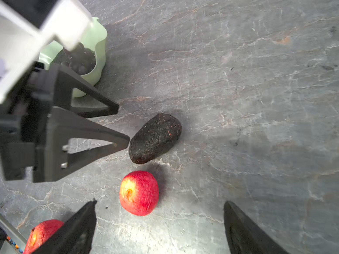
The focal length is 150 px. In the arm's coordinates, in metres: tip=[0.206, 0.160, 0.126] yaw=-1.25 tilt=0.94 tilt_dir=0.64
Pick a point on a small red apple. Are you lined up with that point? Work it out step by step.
Small red apple: at (139, 192)
Where the gripper would land, going straight down: (192, 200)
Gap right in the picture: about -0.053 m
Gap up in the picture: about 0.010 m
Picture right, in the arm's axes = (cos(yaw), sin(yaw)) = (cos(-1.25), sin(-1.25)) = (0.315, -0.949)
Picture up, in the arm's axes = (-sin(yaw), cos(yaw)) = (0.949, 0.315)
Move = gap right * picture right + gap up * picture up = -0.053 * (0.315, -0.949) + 0.010 * (0.949, 0.315) = (-0.007, 0.053) m
New position = tip + move = (0.206, 0.160) + (-0.007, 0.053) = (0.199, 0.213) m
Distance to move = sqrt((-0.007)^2 + 0.053^2) = 0.053 m
Lined up (within 0.02 m)? 0.053 >= 0.02, so no
